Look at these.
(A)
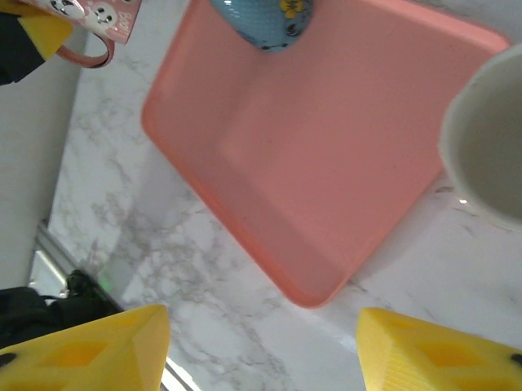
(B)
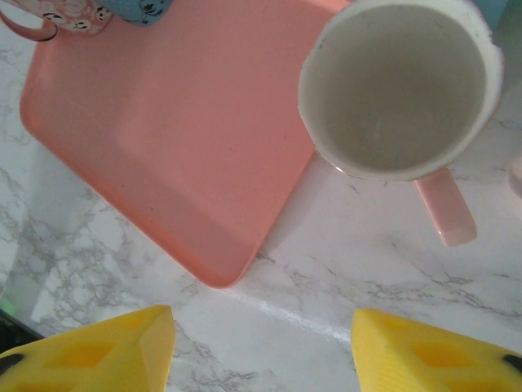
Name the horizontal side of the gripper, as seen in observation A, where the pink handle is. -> Left.
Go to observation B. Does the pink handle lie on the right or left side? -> Right.
